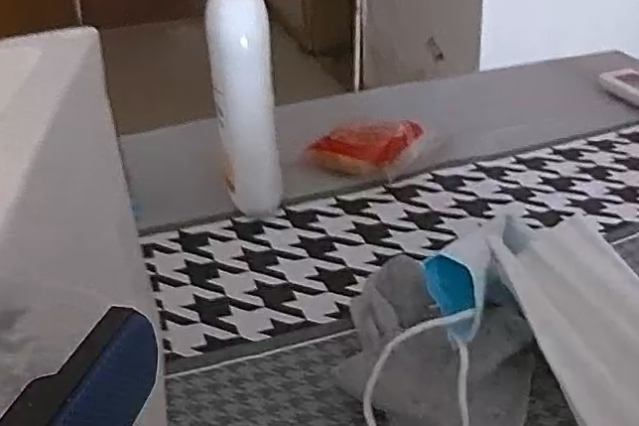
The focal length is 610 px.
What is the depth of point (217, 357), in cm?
27.7
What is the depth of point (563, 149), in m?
0.48
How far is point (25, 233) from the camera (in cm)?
11.1
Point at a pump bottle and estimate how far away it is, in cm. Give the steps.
Location: (244, 97)
Opposite edges: (208, 61), (271, 53)
Size in pixels = sqrt((271 - 208)^2 + (61 - 53)^2) = 64 px
Real size: about 3.8 cm
Distance = focal length * real size / size in pixels = 610 * 3.8 / 64 = 36.2 cm
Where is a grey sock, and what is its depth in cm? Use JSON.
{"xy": [482, 385], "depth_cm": 24.8}
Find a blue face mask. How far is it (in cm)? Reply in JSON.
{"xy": [457, 286], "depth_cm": 23.5}
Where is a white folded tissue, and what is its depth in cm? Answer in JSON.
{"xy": [591, 336], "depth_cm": 26.0}
